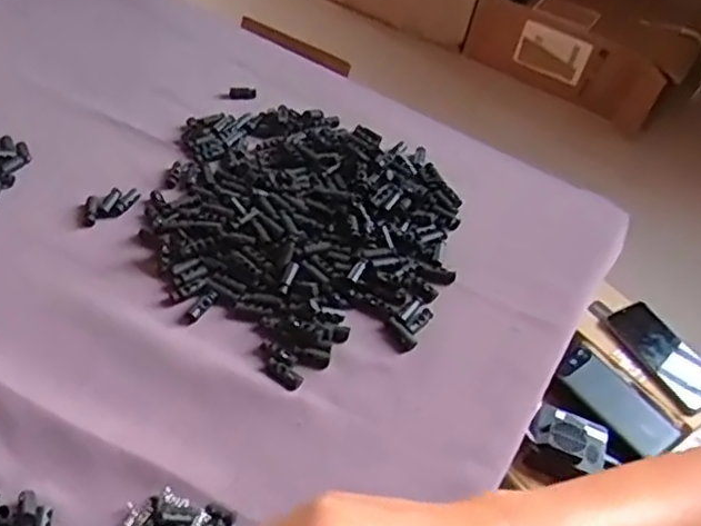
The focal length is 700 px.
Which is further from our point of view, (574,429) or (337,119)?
(574,429)

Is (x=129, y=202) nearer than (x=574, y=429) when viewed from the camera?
Yes

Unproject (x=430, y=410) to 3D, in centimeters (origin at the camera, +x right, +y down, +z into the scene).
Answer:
(5.0, 9.3, 44.4)

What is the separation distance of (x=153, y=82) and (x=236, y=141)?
0.127m

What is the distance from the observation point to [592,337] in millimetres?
998

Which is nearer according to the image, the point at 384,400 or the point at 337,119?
the point at 384,400

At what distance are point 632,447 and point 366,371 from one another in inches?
21.50

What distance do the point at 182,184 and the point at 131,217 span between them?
5.3cm

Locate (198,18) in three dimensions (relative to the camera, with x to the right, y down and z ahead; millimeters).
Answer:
(-157, -252, 707)

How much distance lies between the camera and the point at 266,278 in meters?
0.482

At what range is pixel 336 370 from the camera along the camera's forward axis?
448 mm

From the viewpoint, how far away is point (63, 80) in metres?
0.627

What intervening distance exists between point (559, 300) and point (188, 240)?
10.81 inches

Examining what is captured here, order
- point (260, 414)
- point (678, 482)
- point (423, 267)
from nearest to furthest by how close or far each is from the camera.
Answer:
point (678, 482), point (260, 414), point (423, 267)

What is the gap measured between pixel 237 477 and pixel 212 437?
0.028 meters

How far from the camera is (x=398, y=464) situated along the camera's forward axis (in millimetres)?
417

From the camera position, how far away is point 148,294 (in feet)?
1.534

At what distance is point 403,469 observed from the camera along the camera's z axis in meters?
0.415

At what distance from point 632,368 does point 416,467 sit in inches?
26.04

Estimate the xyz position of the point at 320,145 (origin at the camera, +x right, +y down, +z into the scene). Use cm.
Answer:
(-2.6, -10.0, 59.0)

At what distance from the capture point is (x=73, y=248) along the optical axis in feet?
1.593

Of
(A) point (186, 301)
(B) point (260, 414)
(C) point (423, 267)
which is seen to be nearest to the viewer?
(B) point (260, 414)

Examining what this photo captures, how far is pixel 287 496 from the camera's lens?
0.385 meters
